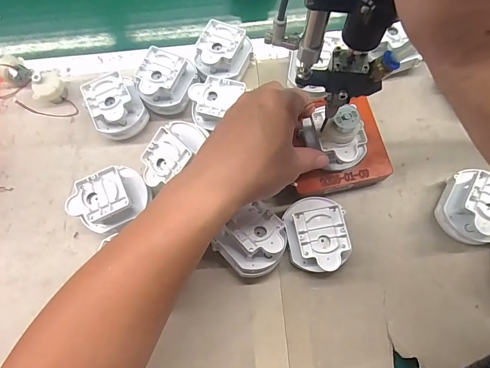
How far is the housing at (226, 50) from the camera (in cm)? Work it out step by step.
Edges: (221, 21), (221, 78)
Actual size: about 6.3 cm
Apparent size = 78 - 21 = 57 px
Focal length: about 320 px
Distance = focal length * actual size / apparent size = 320 * 6.3 / 57 = 35.4 cm
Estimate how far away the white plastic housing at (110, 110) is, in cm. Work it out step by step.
Edges: (100, 77), (130, 138)
Actual size: about 7.6 cm
Apparent size = sqrt((130 - 100)^2 + (138 - 77)^2) = 68 px
Distance = focal length * actual size / apparent size = 320 * 7.6 / 68 = 35.8 cm
